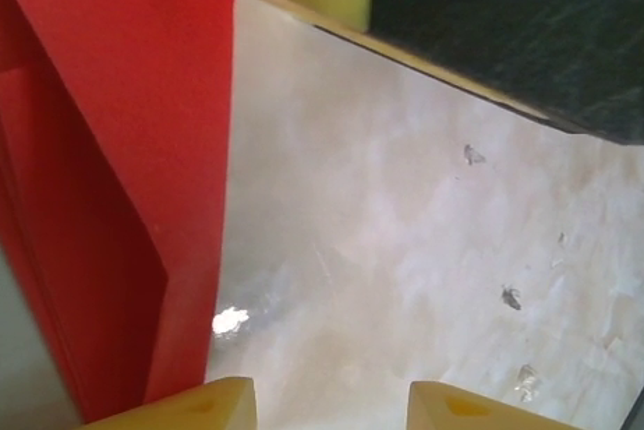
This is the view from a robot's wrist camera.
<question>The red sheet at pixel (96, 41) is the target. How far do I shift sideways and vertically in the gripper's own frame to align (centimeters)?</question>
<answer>left: 3 cm, up: 6 cm</answer>
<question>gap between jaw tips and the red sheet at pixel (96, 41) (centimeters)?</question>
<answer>7 cm</answer>
